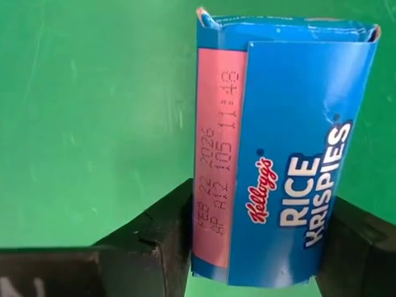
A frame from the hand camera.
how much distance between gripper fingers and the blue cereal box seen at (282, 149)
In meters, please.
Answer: approx 0.048 m
